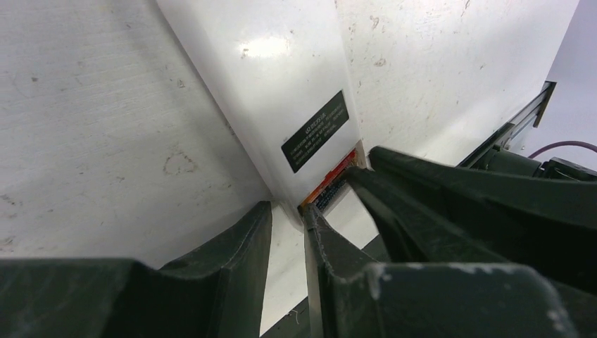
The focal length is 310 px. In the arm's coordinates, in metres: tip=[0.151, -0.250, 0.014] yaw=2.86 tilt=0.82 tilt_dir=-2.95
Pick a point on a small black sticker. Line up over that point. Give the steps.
Small black sticker: at (314, 134)
Going straight down, the gripper lands at: (286, 207)
Offset right in the picture ≈ 0.008 m
Offset up in the picture ≈ 0.040 m
Picture right, in the arm's axes = (cos(yaw), sin(yaw)) = (cos(2.86), sin(2.86)) = (-0.961, 0.278)
Picture up, in the arm's axes = (-sin(yaw), cos(yaw)) = (-0.278, -0.961)
Move = offset right · picture right + offset up · picture up = 0.008 · (-0.961, 0.278) + 0.040 · (-0.278, -0.961) = (-0.019, -0.036) m
Target = tip + move = (0.151, -0.250) + (-0.019, -0.036) = (0.132, -0.286) m
Distance to move = √((-0.019)² + (-0.036)²) = 0.041 m
Already lined up (within 0.02 m)? 0.041 ≥ 0.02, so no
